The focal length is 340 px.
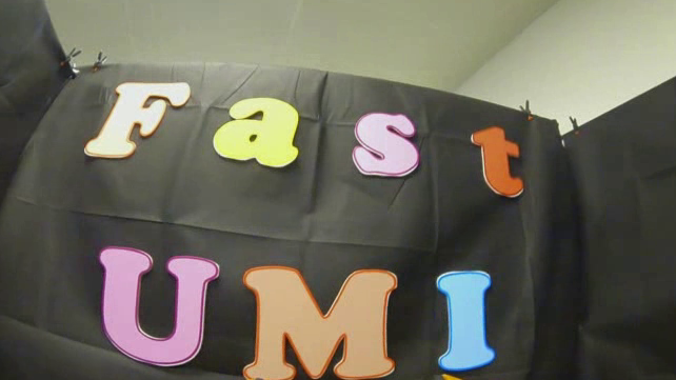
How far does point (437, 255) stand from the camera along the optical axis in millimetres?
726

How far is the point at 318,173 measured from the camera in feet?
2.62

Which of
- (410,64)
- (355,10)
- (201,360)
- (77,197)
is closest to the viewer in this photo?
(201,360)

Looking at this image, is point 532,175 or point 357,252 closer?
point 357,252

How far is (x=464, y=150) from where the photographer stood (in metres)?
0.87

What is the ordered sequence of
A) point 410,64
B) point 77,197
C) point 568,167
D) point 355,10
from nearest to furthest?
point 77,197 < point 568,167 < point 355,10 < point 410,64

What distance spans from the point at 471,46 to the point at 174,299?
2134mm

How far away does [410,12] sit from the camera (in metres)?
1.67

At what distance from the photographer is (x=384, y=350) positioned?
0.62 m

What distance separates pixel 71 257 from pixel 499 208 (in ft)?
3.62

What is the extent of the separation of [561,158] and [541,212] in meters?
0.23

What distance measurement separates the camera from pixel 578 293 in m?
0.64

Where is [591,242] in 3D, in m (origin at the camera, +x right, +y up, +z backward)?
(0.652, -0.139, -0.670)

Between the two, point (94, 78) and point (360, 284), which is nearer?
point (360, 284)

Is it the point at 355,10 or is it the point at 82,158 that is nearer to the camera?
the point at 82,158

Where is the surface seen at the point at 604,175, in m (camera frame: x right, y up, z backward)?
(0.742, 0.067, -0.716)

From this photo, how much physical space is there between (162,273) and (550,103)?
140.0 cm

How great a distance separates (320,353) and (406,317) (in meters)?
0.21

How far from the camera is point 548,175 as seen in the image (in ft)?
2.66

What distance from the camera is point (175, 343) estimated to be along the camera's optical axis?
574 mm

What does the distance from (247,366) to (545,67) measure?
1.59m

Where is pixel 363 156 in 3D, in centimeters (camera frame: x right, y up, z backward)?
(6.3, 9.6, -82.3)

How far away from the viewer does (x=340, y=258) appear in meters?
0.70
